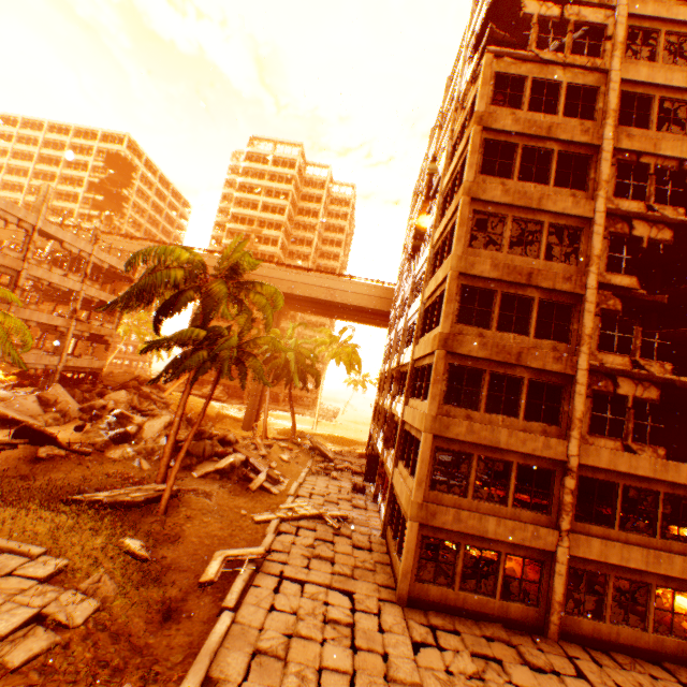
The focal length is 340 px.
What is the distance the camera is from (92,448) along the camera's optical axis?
2020cm

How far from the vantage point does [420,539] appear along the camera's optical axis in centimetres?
1180

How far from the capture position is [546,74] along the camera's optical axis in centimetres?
1386

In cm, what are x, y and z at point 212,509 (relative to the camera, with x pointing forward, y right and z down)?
(1561, -598, 754)

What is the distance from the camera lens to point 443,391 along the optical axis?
40.9 feet

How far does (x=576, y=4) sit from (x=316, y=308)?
1472 inches

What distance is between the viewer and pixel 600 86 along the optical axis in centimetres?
1374

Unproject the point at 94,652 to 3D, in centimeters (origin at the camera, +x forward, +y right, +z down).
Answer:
(721, -522, 648)

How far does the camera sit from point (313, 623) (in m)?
9.66

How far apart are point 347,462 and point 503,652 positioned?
71.0 ft

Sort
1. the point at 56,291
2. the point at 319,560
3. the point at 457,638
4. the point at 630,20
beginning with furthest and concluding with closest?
the point at 56,291
the point at 630,20
the point at 319,560
the point at 457,638

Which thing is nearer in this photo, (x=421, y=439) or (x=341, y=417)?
(x=421, y=439)

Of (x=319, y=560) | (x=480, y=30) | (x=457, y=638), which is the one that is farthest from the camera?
(x=480, y=30)

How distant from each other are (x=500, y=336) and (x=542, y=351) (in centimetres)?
153

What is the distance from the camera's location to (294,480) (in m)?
22.7

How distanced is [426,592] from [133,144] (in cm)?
7950

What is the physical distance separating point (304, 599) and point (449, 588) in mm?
4896

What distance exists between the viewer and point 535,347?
493 inches

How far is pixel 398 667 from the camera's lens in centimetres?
867

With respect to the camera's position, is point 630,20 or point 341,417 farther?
point 341,417

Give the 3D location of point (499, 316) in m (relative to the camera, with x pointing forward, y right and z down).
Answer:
(18.38, 8.35, -1.46)

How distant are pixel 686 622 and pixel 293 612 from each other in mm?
15549

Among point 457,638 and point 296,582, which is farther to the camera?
point 296,582
